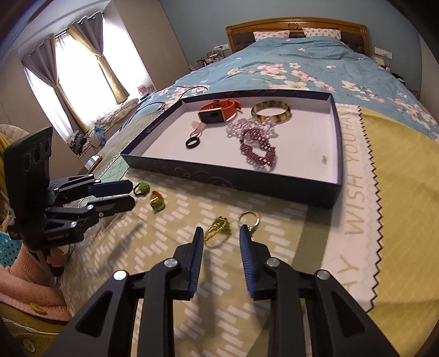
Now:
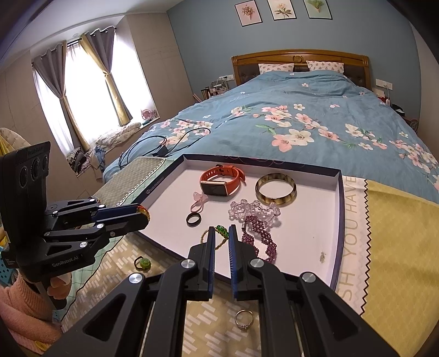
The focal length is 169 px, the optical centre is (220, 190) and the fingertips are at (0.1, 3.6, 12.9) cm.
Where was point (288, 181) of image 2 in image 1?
[283, 106]
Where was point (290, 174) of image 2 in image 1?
[283, 101]
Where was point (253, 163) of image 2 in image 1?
[247, 95]
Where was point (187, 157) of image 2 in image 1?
[185, 101]
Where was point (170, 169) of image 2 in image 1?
[169, 111]
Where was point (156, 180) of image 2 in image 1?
[156, 121]
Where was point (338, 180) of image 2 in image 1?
[331, 102]
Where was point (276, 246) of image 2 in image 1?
[274, 149]
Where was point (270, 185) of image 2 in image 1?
[265, 110]
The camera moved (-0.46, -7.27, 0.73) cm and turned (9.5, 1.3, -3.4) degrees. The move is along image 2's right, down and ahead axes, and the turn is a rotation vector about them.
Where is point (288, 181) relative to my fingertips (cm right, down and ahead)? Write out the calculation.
Match in image 1: (283, 106)
Lens distortion: too large to triangulate
Estimated depth ≈ 24.5 cm
Right of the camera ≈ 10.6 cm
Down from the camera ≈ -1.4 cm
Offset = (right, down, depth) - fingertips = (10.6, -1.4, 24.5) - (0.1, 3.6, 12.9) = (10.5, -5.0, 11.6) cm
If I closed now, would that point be between the fingertips? no
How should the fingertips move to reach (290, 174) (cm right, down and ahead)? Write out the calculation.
Match in image 1: (283, 101)
Lens distortion: too large to triangulate
Estimated depth ≈ 24.6 cm
Right of the camera ≈ 10.9 cm
Down from the camera ≈ -2.4 cm
Offset = (right, down, depth) - fingertips = (10.9, -2.4, 24.6) - (0.1, 3.6, 12.9) = (10.8, -6.0, 11.7) cm
If I closed now, would that point be between the fingertips? no
